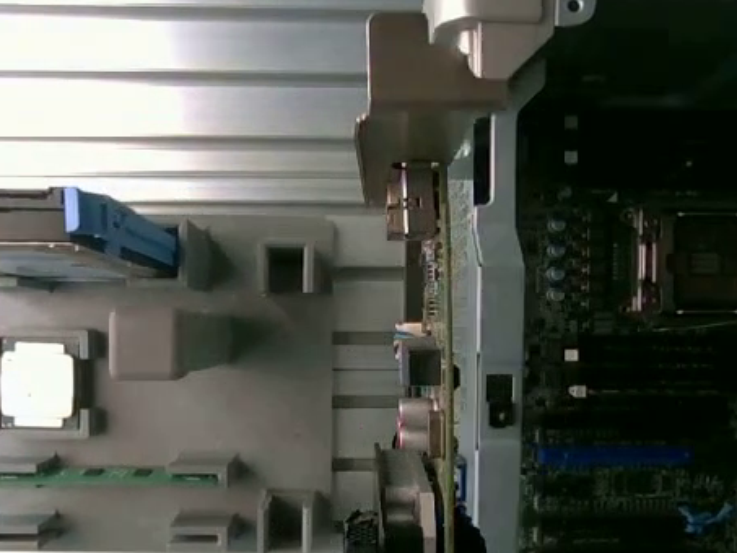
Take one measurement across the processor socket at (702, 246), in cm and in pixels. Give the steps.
Physical span ≈ 6.9 cm
Edge pixels: (702, 202), (702, 316)
Span in pixels = 316 − 202 = 114 px
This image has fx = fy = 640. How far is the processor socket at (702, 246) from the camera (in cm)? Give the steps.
Distance = focal length × physical span ÷ span in pixels = 640 × 6.9 ÷ 114 = 38.7 cm
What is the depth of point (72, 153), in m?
0.393
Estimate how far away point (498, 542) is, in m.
0.236
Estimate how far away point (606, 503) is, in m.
0.390
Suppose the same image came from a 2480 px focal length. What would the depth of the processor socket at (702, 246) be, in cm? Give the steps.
Distance = focal length × physical span ÷ span in pixels = 2480 × 6.9 ÷ 114 = 150.1 cm
